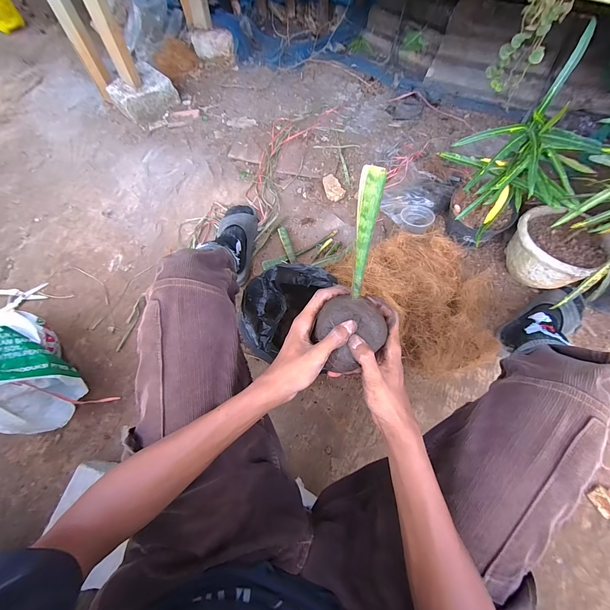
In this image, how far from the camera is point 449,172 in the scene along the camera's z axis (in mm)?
931

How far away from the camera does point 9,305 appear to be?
0.823 metres

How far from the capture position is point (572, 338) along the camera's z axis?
2.498 feet

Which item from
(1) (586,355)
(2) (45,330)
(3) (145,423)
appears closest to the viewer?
(3) (145,423)

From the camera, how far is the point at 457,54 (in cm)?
100.2

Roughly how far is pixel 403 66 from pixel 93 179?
49.13 inches

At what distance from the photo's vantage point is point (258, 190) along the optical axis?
98.9cm

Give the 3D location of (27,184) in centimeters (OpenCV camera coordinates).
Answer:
(-97.2, -42.3, 101.3)

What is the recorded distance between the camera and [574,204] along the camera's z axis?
22.90 inches

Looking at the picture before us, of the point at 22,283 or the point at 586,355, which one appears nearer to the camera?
the point at 586,355

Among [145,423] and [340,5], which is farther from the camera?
[340,5]

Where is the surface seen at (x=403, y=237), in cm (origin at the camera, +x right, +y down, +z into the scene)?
(26.3, -18.0, 77.1)

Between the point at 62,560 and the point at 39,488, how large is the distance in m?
0.594

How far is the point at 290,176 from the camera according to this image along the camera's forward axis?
100.2 cm

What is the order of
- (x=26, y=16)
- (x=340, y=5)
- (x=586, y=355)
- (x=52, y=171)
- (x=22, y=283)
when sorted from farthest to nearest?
(x=26, y=16) → (x=340, y=5) → (x=52, y=171) → (x=22, y=283) → (x=586, y=355)

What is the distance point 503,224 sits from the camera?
0.792m

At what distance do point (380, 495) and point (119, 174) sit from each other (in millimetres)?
1239

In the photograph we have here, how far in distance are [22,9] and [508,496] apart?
2564 mm

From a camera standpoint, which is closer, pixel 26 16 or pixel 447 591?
pixel 447 591

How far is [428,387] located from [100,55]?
156.6 centimetres

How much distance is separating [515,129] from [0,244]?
1.451 meters

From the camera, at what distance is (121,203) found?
0.981 meters

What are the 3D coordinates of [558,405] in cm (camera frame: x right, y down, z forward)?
(27.8, 11.1, 31.8)
